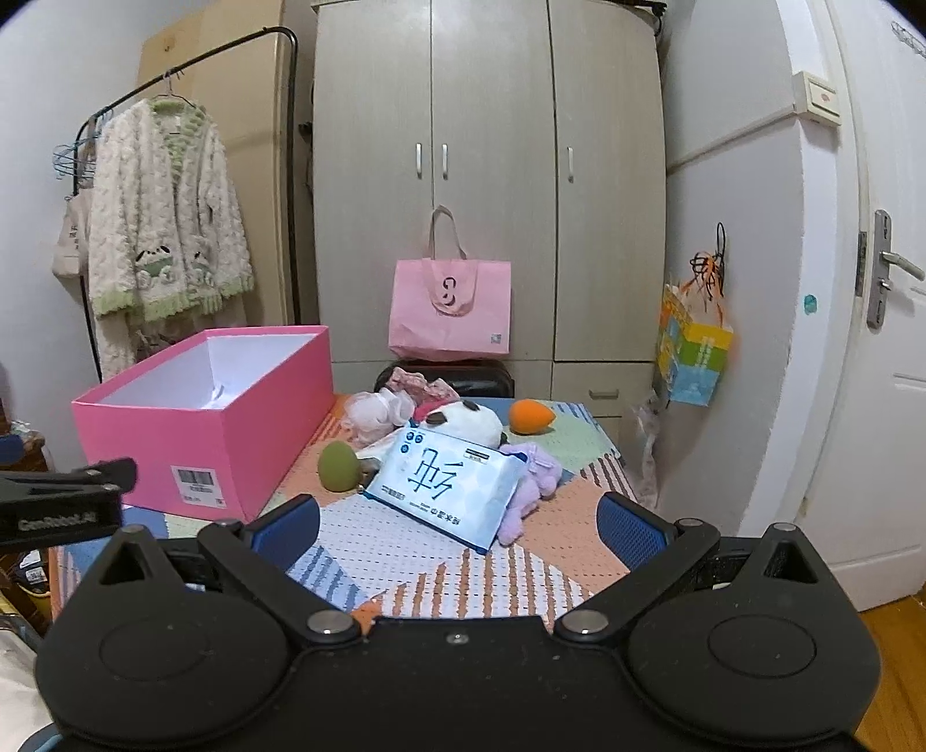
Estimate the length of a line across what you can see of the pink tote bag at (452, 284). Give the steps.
Physical size ≈ 31.3 cm
Edges: (394, 282), (510, 286)
Size in pixels = sqrt((510 - 394)^2 + (286 - 282)^2) = 116 px
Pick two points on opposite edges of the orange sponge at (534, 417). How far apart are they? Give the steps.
Physical size ≈ 5.4 cm
Edges: (509, 417), (554, 417)
Size in pixels = 554 - 509 = 45 px
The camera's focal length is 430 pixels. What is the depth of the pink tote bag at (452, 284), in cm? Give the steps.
Distance from the camera = focal length * physical size / size in pixels = 430 * 31.3 / 116 = 116.0 cm
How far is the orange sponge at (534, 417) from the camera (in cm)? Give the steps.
Distance from the camera = focal length * physical size / size in pixels = 430 * 5.4 / 45 = 51.6 cm
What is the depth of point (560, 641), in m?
0.054
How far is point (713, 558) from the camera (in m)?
0.075
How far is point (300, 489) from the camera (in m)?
0.395
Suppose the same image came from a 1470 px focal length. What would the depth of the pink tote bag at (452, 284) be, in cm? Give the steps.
Distance from the camera = focal length * physical size / size in pixels = 1470 * 31.3 / 116 = 396.6 cm
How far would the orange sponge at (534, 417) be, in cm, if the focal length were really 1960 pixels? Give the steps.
Distance from the camera = focal length * physical size / size in pixels = 1960 * 5.4 / 45 = 235.2 cm
